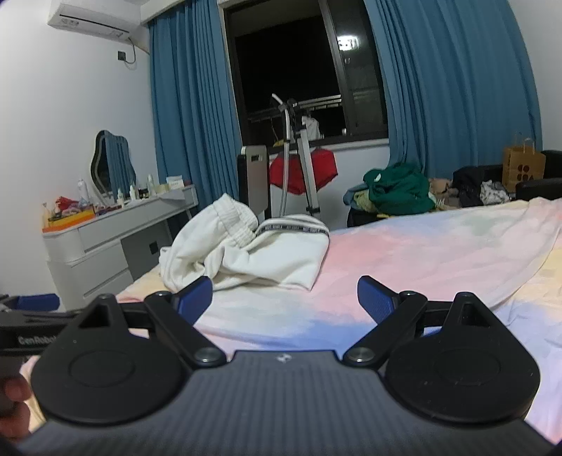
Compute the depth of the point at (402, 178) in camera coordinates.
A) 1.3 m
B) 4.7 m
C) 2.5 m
A
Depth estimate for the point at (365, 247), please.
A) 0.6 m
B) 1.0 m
A
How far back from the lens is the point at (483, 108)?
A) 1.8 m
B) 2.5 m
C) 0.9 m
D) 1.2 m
D
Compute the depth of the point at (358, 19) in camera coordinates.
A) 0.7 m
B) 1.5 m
B
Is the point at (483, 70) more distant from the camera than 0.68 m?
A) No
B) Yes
B
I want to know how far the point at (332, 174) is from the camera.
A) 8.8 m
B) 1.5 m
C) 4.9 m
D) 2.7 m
B
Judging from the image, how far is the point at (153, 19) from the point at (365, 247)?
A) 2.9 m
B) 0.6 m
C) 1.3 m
A
